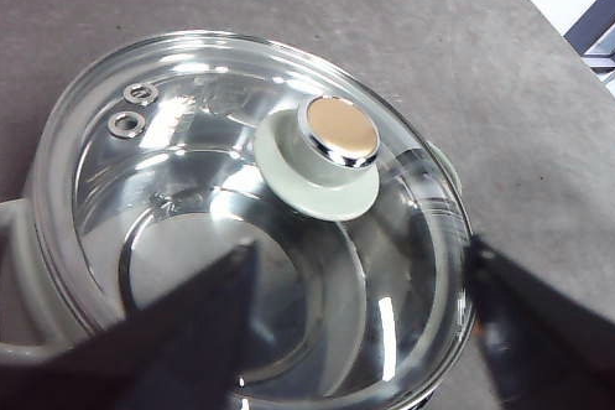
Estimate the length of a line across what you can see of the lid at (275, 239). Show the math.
True size ≈ 23.4 cm
Edge pixels: (59, 100), (455, 356)
Size in pixels = √((455 − 59)² + (356 − 100)²) = 472 px
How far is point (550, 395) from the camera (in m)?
0.089
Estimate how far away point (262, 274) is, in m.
0.396
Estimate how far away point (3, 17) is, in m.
0.445
